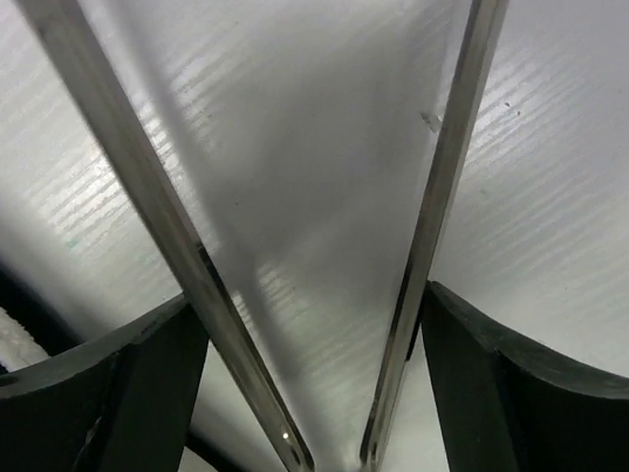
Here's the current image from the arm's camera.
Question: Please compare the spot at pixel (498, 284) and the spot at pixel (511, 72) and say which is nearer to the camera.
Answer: spot at pixel (511, 72)

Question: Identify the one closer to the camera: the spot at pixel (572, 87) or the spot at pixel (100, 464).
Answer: spot at pixel (100, 464)

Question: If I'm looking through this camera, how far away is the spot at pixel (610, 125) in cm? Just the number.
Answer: 12.6

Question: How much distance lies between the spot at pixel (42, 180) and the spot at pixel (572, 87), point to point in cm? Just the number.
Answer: 15.2

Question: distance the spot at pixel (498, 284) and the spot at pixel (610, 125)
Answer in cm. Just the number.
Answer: 5.6

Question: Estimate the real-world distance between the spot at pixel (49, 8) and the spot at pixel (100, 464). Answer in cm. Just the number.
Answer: 10.9

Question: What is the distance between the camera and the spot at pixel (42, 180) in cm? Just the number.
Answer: 13.7

